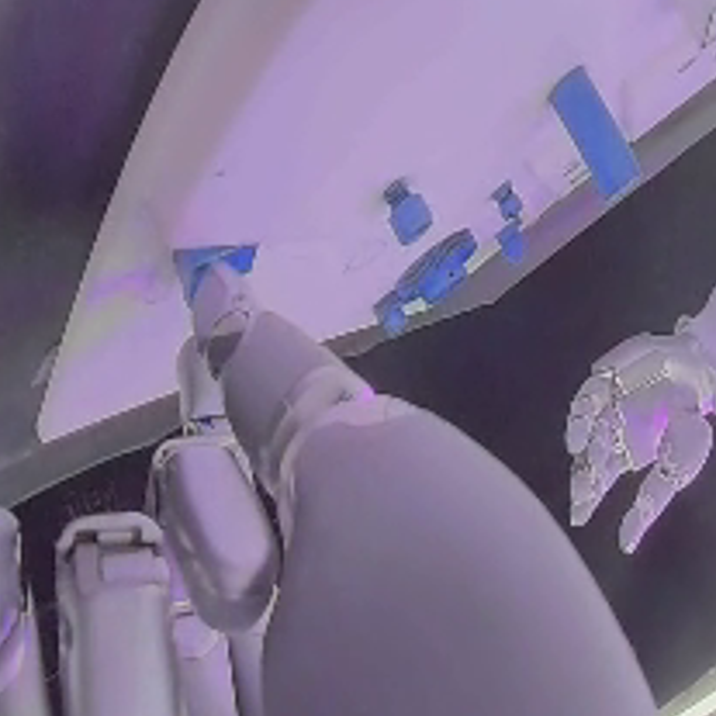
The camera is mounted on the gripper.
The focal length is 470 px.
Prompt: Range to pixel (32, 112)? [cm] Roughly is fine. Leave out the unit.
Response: 7

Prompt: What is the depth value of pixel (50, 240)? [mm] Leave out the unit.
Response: 94

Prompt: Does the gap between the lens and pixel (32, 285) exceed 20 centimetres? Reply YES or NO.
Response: NO

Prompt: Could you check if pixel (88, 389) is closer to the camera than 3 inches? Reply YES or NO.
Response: NO

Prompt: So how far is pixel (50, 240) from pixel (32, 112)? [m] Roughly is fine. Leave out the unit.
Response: 0.03

